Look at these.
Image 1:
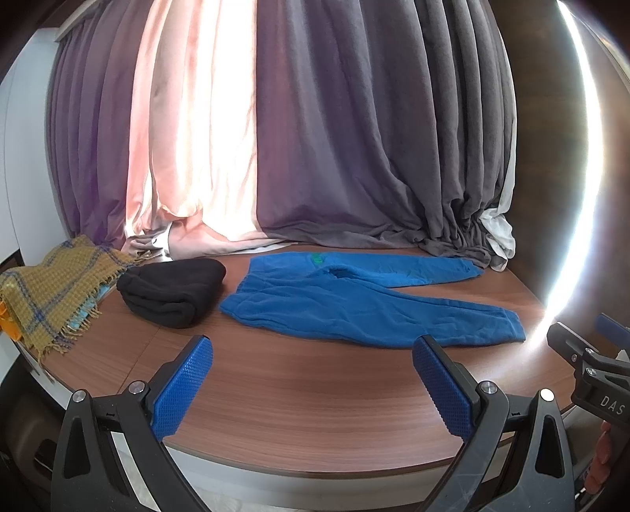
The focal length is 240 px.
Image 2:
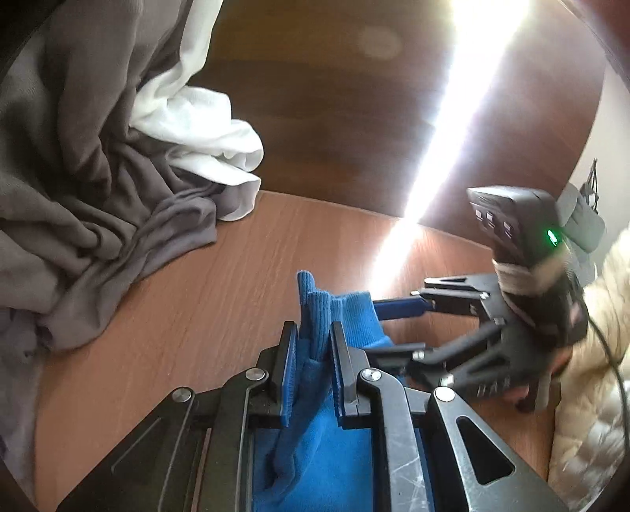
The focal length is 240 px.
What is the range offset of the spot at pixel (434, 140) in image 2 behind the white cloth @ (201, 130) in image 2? ~4.8 cm
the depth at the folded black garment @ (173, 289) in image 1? ~43.6 cm
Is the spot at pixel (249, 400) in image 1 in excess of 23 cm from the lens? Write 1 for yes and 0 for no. 1
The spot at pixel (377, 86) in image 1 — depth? ~49.3 cm
